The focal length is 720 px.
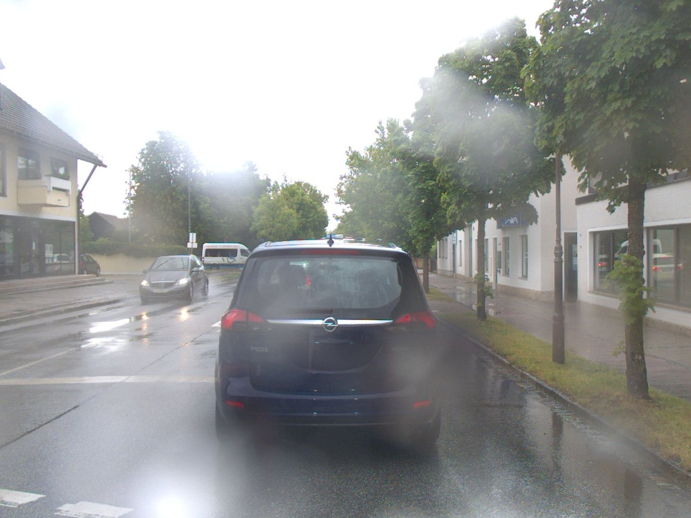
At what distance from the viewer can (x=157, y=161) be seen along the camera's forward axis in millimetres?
56646

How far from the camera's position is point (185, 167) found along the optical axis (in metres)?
57.4

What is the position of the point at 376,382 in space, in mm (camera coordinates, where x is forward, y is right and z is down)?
(5124, 224, 840)

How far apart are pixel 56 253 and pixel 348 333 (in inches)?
1424

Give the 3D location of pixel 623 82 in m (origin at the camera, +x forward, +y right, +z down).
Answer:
(6.31, 2.46, -1.49)

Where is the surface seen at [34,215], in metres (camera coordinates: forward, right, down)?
(33.15, -14.17, -1.88)

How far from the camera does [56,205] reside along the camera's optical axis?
1278 inches

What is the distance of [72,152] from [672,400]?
109ft

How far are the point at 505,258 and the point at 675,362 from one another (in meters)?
22.2

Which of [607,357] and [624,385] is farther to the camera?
[607,357]

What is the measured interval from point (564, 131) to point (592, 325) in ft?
31.5

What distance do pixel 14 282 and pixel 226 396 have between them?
2799 cm

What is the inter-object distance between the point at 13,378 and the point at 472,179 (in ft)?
30.8

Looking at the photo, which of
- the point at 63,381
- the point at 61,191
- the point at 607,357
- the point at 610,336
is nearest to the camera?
the point at 63,381

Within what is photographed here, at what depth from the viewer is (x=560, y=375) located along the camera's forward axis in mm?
8458

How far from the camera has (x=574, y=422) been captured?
23.7 feet

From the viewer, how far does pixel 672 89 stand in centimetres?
597

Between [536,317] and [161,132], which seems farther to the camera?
[161,132]

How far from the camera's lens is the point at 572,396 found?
7.76 m

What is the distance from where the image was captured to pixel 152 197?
55027 millimetres

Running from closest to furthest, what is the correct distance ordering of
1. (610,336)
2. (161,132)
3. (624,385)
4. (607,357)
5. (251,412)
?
(251,412), (624,385), (607,357), (610,336), (161,132)

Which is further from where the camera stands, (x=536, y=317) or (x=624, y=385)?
(x=536, y=317)

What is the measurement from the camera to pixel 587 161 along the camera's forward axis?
285 inches
